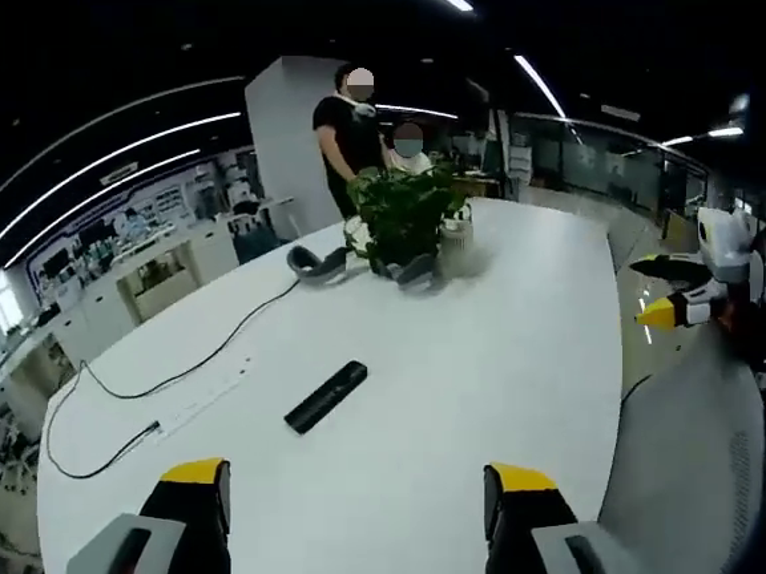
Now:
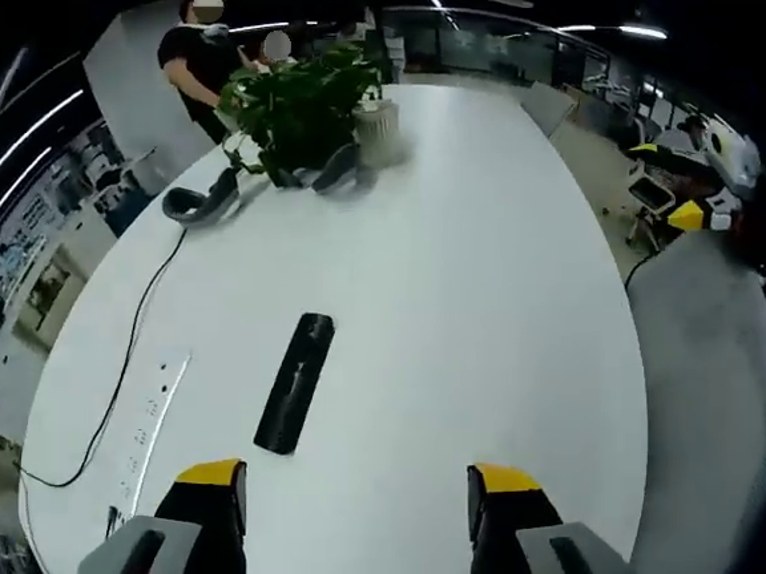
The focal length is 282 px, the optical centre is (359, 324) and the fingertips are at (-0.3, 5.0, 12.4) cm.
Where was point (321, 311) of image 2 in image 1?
[363, 362]
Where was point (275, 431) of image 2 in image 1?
[302, 418]
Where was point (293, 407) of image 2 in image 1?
[321, 410]
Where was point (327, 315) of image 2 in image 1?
[366, 366]
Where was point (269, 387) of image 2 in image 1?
[310, 392]
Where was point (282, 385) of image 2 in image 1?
[319, 395]
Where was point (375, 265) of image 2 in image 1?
[415, 344]
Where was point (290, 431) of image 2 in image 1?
[311, 421]
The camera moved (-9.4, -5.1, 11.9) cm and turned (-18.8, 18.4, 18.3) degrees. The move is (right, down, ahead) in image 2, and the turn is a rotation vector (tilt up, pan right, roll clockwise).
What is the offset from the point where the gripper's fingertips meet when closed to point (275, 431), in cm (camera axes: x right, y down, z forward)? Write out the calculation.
Same point in image 1: (302, 418)
Lens distortion: small
Corrected for the turn = (302, 418) rotated by (18.8, -18.4, -18.3) degrees = (227, 356)
Disparity in y = 356 − 431 = -75 px
Pixels from centre = 356 − 324 = 32 px
Depth = (focal length × move down − pixels from centre × move ahead) / disparity = (282 × (-5.1) − 32 × 11.9) / (-75) = (-1438.2 − 380.8) / (-75) = -1819 / (-75) = 24.3 cm
Right of the camera ≈ -7.9 cm
Down from the camera ≈ 10.0 cm
Offset = (right, down, depth) − fingertips = (-7.9, 10.0, 24.3) − (-0.3, 5.0, 12.4) = (-7.6, 5.0, 11.9) cm
Between the fingers? no
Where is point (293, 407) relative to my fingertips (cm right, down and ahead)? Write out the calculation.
Same point in image 1: (321, 410)
Lens distortion: small
Corrected for the turn = (321, 410) rotated by (18.8, -18.4, -18.3) degrees = (243, 341)
Disparity in y = 341 − 407 = -66 px
Pixels from centre = 341 − 324 = 17 px
Depth = (focal length × move down − pixels from centre × move ahead) / disparity = (282 × (-5.1) − 17 × 11.9) / (-66) = (-1438.2 − 202.3) / (-66) = -1640.5 / (-66) = 24.9 cm
Right of the camera ≈ -6.1 cm
Down from the camera ≈ 7.6 cm
Offset = (right, down, depth) − fingertips = (-6.1, 7.6, 24.9) − (-0.3, 5.0, 12.4) = (-5.8, 2.6, 12.5) cm
Between the fingers? no
